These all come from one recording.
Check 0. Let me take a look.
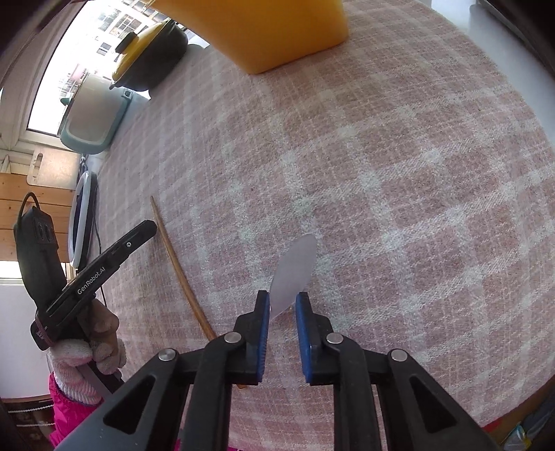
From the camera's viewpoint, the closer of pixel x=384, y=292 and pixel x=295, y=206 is pixel x=384, y=292.
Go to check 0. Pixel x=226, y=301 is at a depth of 164mm.
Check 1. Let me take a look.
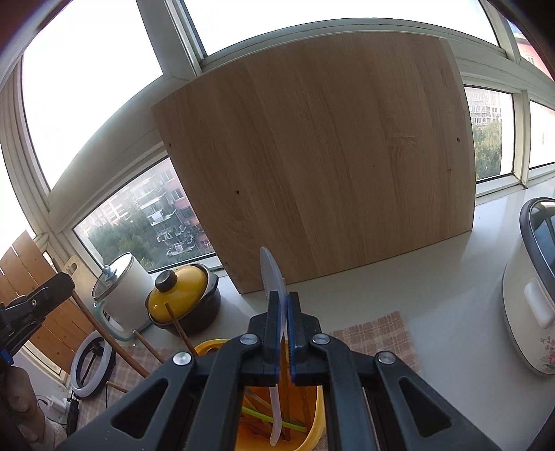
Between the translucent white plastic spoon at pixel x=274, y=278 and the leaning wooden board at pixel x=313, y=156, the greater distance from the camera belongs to the leaning wooden board.
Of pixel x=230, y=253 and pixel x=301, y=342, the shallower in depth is pixel x=301, y=342.
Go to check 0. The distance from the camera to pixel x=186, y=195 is 192mm.
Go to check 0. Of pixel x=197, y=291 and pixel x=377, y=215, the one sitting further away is pixel x=197, y=291.
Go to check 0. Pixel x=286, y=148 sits 148mm from the camera.
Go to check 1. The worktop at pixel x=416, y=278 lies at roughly 326mm from the camera.
